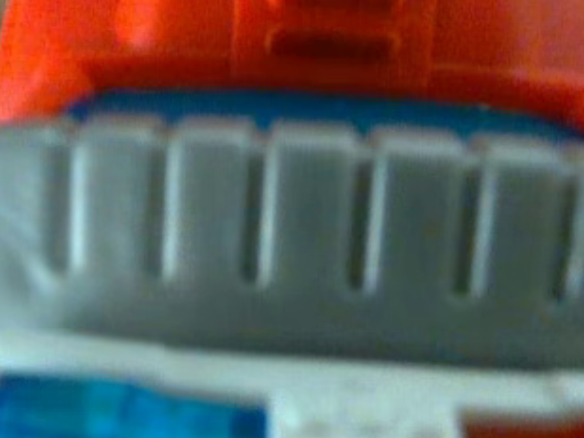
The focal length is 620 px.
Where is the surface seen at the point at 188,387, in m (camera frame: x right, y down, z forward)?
(-0.009, 0.014, 0.052)

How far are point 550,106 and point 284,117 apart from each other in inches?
1.20

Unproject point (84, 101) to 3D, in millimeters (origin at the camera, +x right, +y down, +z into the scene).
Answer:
(-23, -13, 66)

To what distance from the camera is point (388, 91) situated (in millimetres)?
67

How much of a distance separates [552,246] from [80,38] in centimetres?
5.3

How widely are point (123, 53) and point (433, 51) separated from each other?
0.110 ft

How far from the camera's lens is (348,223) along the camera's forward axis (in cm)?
5.4

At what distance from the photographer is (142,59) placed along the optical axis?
6.5 cm

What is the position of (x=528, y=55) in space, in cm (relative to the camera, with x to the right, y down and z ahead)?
(2.6, -1.8, 6.8)

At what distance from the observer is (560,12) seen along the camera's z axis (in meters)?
0.070

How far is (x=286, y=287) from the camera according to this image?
5.5 centimetres

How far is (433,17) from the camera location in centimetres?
6.6

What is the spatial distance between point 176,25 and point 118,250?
1.03 inches

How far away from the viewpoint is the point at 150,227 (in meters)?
0.053

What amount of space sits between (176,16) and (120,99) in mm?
11

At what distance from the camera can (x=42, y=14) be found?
0.067 meters

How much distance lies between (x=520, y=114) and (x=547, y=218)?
0.061 ft

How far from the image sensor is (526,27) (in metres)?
0.067
